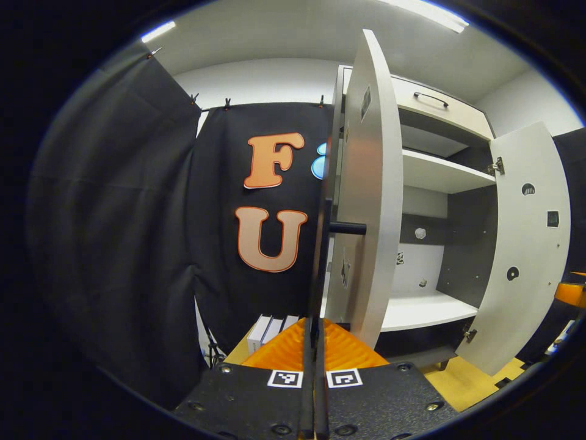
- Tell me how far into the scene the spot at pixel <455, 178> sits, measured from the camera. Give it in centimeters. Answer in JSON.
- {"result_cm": 37.3}
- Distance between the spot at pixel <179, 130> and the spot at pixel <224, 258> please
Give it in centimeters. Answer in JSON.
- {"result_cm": 78.4}
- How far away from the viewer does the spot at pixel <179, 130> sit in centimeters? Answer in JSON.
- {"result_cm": 80.2}
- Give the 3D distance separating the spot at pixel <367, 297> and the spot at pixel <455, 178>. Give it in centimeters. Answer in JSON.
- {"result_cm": 49.7}
